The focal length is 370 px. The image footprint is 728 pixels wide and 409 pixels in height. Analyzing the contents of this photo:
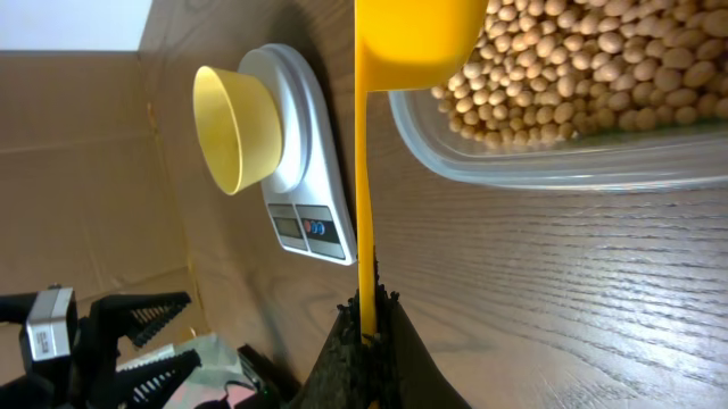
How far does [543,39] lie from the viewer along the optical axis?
0.14 meters

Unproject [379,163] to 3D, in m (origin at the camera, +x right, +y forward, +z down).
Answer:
(0.015, 0.300, -0.032)

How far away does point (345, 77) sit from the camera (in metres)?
0.31

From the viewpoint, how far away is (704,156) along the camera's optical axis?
9.3cm

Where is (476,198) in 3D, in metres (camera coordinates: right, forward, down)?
(0.074, 0.235, -0.003)

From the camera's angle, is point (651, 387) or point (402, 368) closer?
point (402, 368)

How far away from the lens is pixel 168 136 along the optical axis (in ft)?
2.94

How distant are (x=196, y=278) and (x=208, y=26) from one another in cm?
74.9

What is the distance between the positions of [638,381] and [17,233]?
1115mm

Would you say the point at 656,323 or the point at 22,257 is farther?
the point at 22,257

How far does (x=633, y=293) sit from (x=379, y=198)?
18.4 centimetres

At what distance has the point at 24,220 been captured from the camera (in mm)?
830

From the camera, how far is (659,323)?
6.72 inches

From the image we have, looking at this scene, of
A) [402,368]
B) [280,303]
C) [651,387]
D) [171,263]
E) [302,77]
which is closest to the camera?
[402,368]

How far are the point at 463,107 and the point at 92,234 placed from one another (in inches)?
40.72

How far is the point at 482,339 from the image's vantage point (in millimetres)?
257

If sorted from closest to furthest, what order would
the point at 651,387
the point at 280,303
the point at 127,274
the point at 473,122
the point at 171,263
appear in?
the point at 473,122 → the point at 651,387 → the point at 280,303 → the point at 127,274 → the point at 171,263

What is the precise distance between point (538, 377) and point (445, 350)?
0.252 feet

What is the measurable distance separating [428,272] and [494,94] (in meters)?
0.17

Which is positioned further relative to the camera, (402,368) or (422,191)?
(422,191)

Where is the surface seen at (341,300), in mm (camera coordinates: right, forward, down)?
(-20, 406, 108)

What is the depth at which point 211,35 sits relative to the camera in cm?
52.6

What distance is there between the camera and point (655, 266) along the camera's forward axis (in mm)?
167
